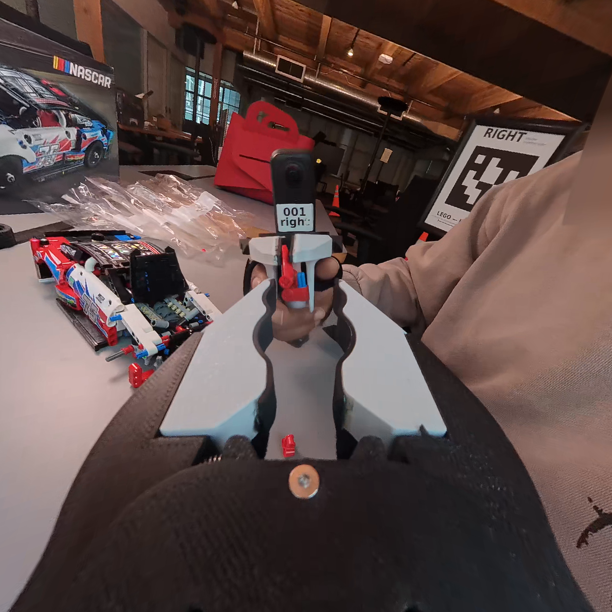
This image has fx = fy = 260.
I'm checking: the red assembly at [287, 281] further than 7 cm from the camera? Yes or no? yes
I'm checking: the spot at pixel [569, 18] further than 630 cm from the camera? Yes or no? no
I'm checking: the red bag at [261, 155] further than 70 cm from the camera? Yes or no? yes
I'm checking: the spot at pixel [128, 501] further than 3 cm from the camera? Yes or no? yes
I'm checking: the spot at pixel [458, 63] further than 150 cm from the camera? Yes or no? yes
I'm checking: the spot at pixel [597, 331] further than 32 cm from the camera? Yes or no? no
